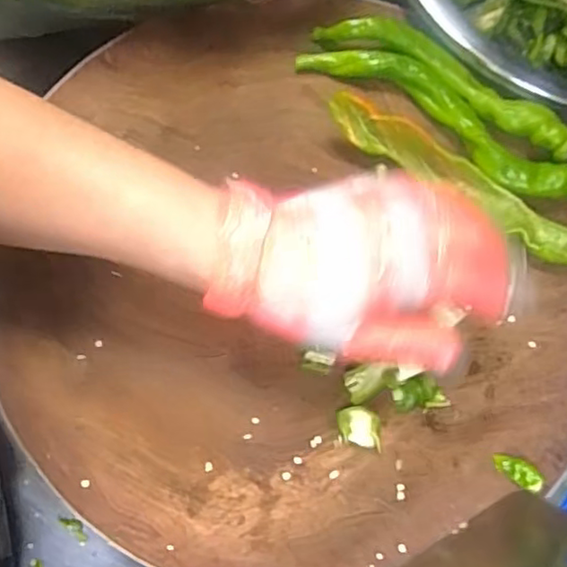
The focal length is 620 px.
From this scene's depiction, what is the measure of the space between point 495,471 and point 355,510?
0.298 feet

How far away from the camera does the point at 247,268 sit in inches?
11.92

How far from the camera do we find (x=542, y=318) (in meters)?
0.43

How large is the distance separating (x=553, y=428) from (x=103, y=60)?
39.4 centimetres

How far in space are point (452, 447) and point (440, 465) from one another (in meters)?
0.01

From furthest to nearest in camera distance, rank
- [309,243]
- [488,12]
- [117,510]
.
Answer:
[488,12] > [117,510] > [309,243]

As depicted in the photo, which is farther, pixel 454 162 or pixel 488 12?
pixel 488 12

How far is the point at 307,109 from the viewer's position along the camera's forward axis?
1.497 feet

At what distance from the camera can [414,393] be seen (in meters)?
0.40

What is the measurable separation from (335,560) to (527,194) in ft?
0.87

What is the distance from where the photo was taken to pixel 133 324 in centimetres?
40.2

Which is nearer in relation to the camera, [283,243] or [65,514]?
[283,243]

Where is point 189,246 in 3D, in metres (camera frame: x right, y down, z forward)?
(-0.046, -0.018, 0.303)

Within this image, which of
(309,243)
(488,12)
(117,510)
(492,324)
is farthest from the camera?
(488,12)

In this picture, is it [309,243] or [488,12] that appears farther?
[488,12]

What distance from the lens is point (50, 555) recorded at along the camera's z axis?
17.36 inches

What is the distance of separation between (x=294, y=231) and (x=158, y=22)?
0.793 ft

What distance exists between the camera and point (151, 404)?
390mm

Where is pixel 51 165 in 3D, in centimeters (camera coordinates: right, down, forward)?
(-11.1, -5.6, 29.4)

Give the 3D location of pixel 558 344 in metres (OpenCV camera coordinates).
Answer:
(0.177, 0.041, 0.423)

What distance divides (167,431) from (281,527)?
92mm

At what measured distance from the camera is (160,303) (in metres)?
0.41

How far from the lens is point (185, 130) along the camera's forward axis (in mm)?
443
